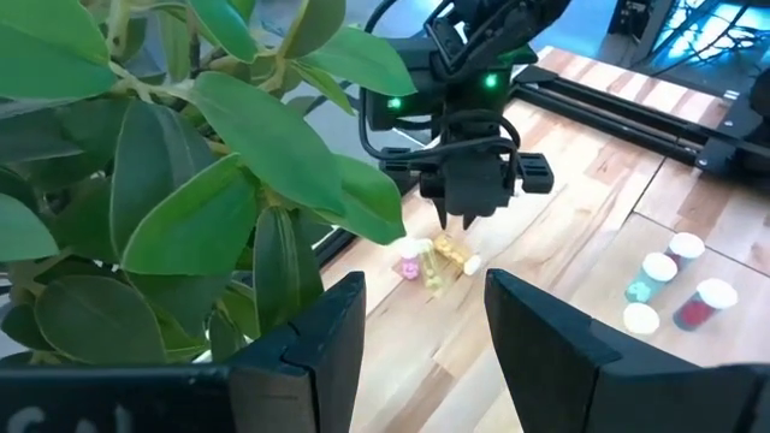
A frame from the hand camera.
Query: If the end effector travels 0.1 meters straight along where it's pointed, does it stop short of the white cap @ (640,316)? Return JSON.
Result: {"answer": true}
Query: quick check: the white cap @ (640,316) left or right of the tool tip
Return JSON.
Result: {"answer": "right"}
